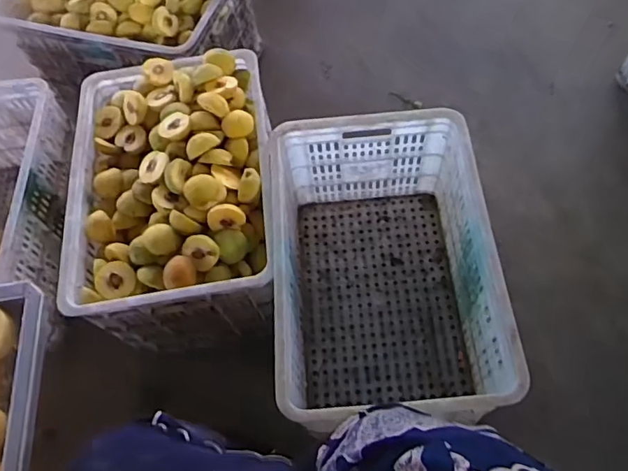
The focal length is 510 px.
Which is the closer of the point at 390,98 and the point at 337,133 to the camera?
the point at 337,133

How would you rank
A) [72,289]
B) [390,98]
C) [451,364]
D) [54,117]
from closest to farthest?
[72,289] < [451,364] < [54,117] < [390,98]

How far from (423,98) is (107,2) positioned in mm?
779

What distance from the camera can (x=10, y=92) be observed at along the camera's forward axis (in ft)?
3.483

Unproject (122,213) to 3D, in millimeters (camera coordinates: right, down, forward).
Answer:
(-343, -40, 928)

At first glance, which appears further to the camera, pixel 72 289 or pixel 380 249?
pixel 380 249

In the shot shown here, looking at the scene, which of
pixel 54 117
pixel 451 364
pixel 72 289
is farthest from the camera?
pixel 54 117

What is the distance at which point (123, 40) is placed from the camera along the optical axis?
110.8 cm

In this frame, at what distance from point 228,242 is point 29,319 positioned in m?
0.320

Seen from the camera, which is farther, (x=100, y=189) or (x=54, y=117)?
(x=54, y=117)

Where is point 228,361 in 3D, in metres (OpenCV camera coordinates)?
(-0.168, 0.248, 1.006)

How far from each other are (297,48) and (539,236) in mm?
879

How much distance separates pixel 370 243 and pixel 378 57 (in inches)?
24.36

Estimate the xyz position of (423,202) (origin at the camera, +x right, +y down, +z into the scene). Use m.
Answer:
(0.244, -0.074, 1.112)

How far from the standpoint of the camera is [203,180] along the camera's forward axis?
0.870 metres

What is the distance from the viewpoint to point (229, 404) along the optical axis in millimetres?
989

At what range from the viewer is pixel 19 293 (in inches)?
25.36

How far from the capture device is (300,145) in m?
0.961

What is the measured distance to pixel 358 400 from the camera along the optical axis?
946 mm

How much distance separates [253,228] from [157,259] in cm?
16.7

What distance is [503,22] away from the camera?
1.336 m

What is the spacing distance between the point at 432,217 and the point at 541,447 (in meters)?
0.509

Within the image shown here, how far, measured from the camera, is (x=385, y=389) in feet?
3.115
